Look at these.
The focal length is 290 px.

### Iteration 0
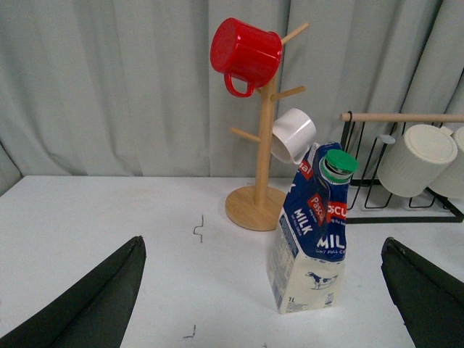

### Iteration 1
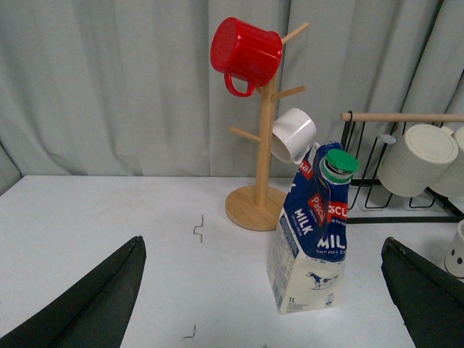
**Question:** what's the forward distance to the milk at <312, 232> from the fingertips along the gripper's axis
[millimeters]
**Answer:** 160 millimeters.

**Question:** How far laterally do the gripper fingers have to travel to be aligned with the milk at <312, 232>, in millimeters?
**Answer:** 76 millimeters right.

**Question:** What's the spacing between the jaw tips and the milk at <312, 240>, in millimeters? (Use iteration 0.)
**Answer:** 219 millimeters.

